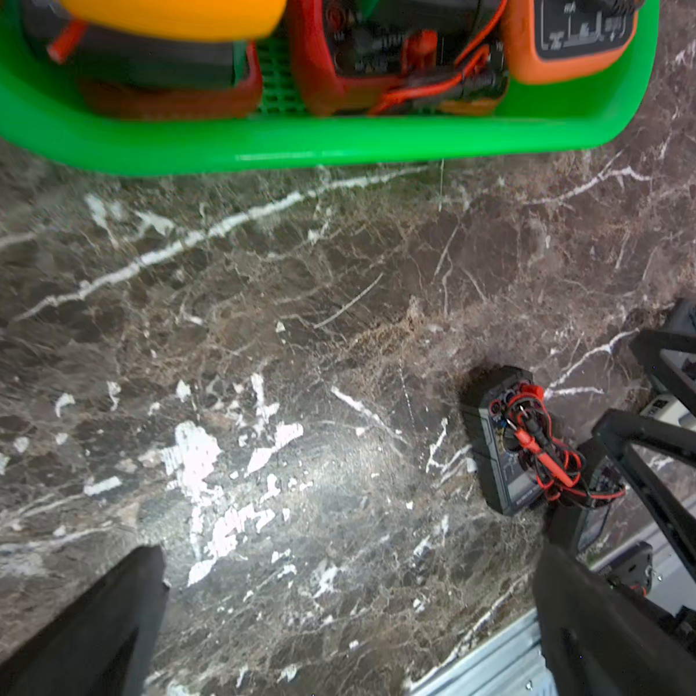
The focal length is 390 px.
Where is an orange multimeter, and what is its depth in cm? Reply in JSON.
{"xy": [565, 37], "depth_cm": 21.3}
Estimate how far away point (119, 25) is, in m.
0.108
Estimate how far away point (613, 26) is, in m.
0.218
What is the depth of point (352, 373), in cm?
29.3
